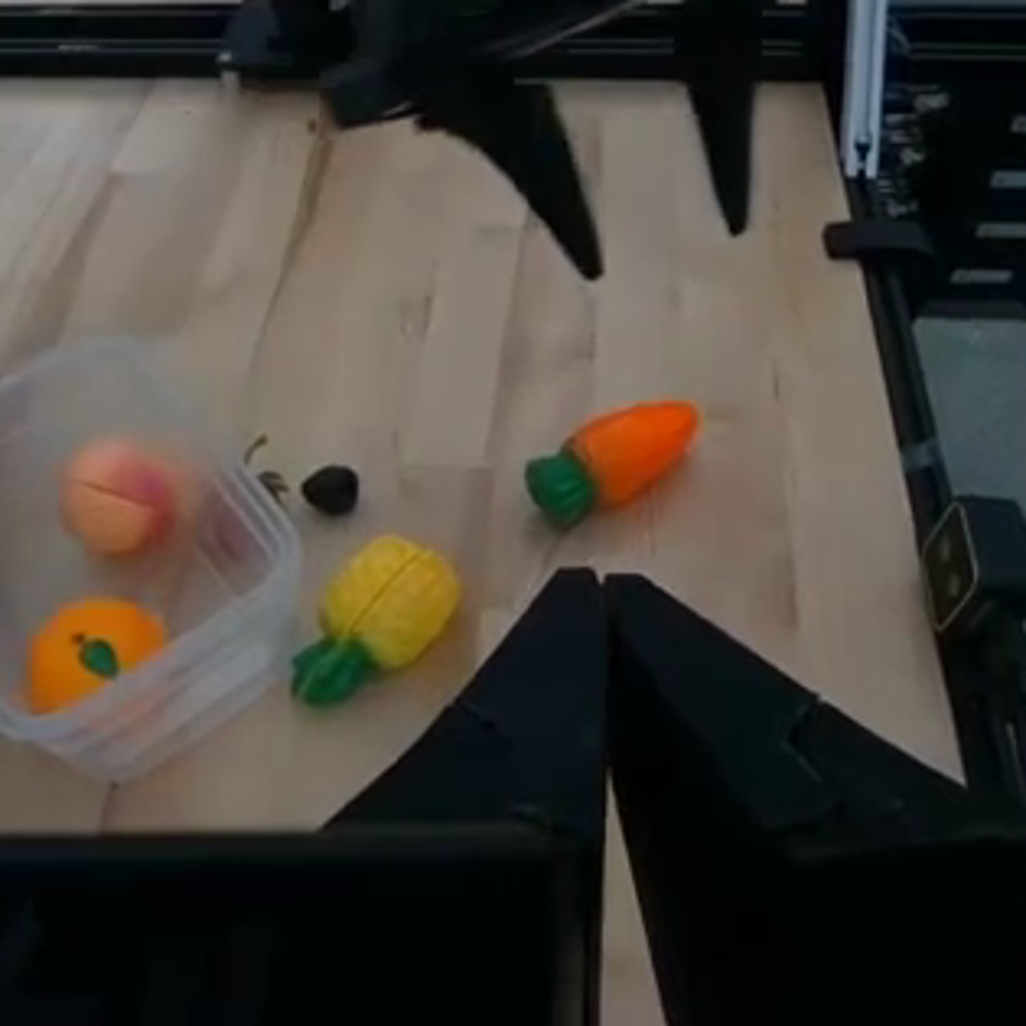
What size is the carrot near [627, 444] along its longest edge, in cm?
8.7 cm

Hey, how wide's the carrot near [627, 444], in cm?
4.1 cm

